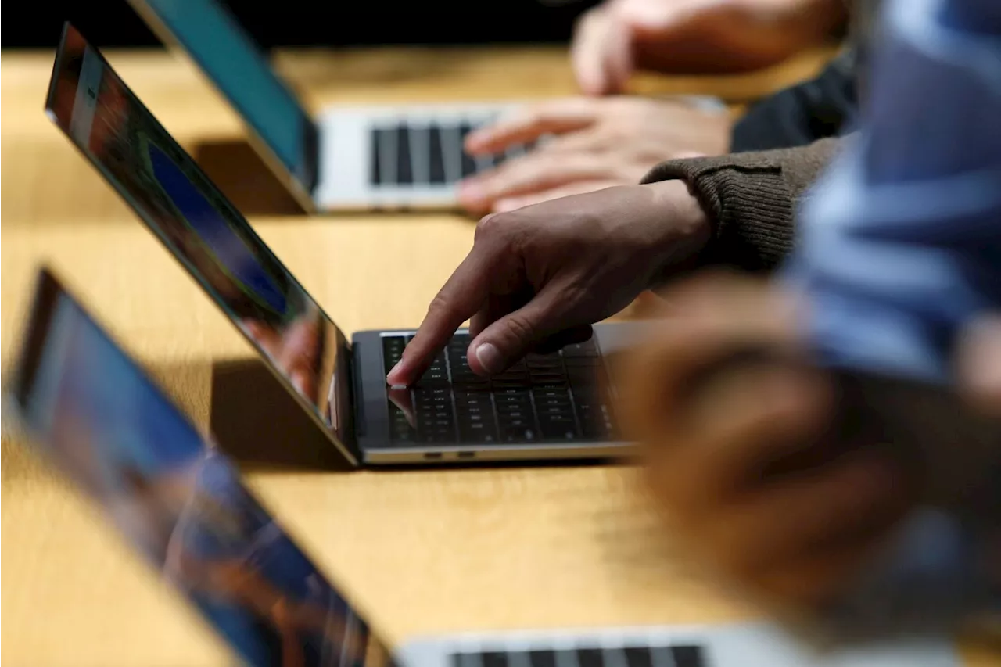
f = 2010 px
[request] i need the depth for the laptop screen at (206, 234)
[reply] 103.7 cm
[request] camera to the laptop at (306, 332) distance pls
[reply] 108.3 cm
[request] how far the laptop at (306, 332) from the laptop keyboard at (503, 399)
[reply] 11.2 cm
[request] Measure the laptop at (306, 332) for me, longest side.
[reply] 34.4 cm
